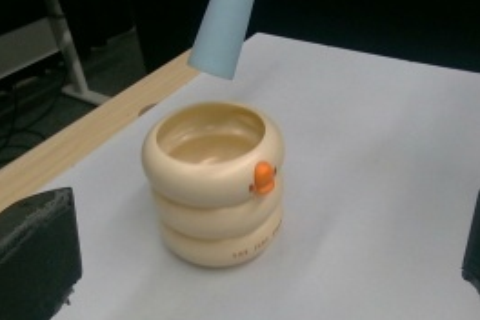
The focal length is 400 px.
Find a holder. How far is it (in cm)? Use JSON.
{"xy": [215, 182], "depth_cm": 25.1}
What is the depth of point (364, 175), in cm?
38.7
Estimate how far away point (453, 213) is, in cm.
34.5
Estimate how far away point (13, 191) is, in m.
0.424
